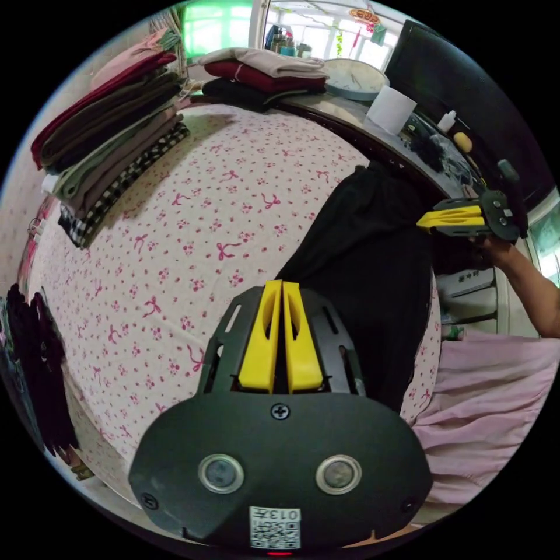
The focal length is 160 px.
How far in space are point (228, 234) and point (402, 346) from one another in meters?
0.338

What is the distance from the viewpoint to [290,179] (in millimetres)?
283

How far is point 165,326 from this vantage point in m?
0.201

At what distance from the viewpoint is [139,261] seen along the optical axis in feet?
0.716

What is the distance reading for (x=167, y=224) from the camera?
0.782 ft

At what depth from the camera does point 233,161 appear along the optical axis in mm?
285

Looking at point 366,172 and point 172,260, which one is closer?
point 172,260

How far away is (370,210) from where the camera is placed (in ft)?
0.877

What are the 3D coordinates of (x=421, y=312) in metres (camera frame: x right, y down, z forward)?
(0.256, 0.051, 0.234)

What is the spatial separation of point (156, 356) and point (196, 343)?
0.075 meters

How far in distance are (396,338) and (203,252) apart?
334 mm

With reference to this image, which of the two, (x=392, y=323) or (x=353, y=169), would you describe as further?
(x=353, y=169)

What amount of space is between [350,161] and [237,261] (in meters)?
0.370

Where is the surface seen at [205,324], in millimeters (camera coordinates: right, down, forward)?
(-105, 53, 209)

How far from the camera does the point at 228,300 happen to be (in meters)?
0.223

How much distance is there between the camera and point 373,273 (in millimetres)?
241

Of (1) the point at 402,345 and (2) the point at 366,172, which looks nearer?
(1) the point at 402,345

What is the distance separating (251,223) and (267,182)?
0.323ft

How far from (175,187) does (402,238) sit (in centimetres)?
46.8

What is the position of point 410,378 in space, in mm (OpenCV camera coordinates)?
(226, 164, 206)

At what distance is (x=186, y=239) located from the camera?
0.236 m
